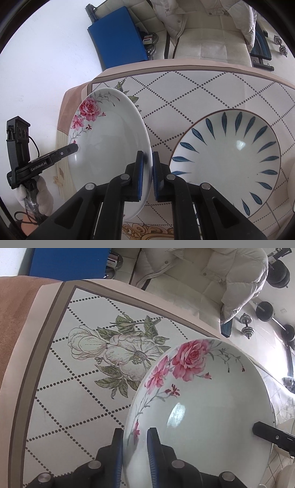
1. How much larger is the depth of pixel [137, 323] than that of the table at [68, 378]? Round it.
approx. 2 inches
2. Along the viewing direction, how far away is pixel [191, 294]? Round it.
approx. 29 inches
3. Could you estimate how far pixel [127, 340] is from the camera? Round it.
approx. 9 inches
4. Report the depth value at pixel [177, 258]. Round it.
approx. 24 inches
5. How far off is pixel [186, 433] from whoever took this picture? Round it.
approx. 6 inches
